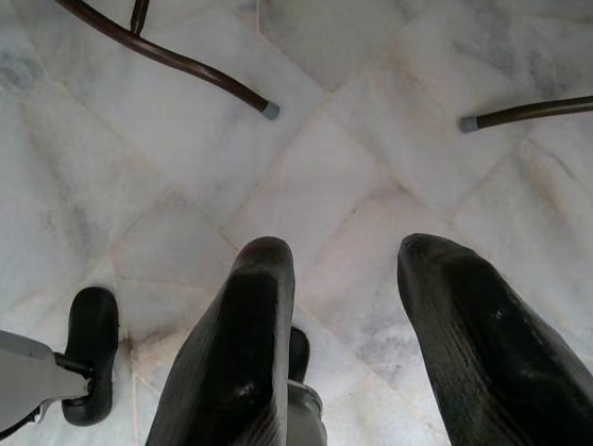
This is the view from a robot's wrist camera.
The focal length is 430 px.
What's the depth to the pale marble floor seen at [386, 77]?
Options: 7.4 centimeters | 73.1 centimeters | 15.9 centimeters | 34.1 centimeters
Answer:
73.1 centimeters
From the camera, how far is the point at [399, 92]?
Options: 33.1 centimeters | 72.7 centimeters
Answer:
72.7 centimeters
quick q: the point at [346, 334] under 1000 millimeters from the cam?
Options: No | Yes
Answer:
Yes
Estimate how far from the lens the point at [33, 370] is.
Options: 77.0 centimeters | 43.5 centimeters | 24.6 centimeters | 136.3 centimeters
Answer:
43.5 centimeters
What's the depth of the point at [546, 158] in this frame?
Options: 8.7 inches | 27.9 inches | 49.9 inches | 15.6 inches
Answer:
27.9 inches
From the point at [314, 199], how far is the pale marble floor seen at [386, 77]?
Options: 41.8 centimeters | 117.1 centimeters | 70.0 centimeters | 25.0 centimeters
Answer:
25.0 centimeters
